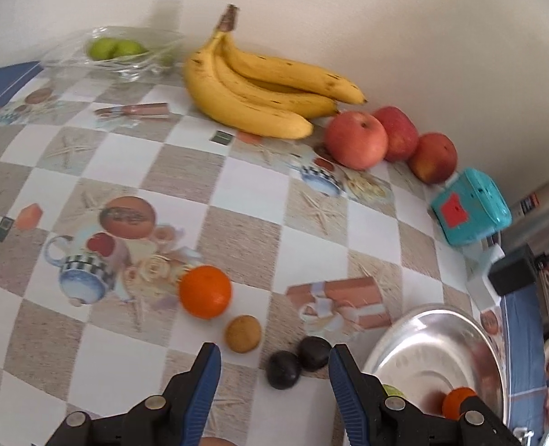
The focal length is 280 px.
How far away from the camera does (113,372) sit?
0.145 meters

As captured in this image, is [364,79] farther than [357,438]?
Yes

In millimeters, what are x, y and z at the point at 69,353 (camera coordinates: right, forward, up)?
(-145, 140, -83)

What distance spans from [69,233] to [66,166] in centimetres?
8.0

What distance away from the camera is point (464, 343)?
22.5cm

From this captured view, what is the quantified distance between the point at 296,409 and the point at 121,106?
1.182 ft

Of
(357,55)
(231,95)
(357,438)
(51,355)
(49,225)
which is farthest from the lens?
(357,55)

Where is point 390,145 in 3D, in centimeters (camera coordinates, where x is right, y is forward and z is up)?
(14.8, 33.4, 10.6)

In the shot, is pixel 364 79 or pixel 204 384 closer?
pixel 204 384

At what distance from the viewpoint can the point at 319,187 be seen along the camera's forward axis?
0.284m

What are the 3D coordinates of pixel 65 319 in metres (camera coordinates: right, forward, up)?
(-0.153, 0.152, -0.062)

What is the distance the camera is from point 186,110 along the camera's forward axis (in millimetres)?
301

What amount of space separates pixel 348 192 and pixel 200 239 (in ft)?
0.542

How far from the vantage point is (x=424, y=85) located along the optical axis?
344mm

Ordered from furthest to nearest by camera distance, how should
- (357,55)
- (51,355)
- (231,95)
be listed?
(357,55) → (231,95) → (51,355)

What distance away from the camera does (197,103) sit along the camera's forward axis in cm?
28.6

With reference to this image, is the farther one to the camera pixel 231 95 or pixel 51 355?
pixel 231 95

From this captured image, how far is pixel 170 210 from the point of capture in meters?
0.222

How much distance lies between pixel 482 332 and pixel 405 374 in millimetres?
108

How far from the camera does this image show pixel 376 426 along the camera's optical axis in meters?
0.059

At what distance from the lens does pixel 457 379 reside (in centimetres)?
21.4

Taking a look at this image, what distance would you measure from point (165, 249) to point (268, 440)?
0.532ft

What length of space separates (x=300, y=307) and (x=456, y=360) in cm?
19.1
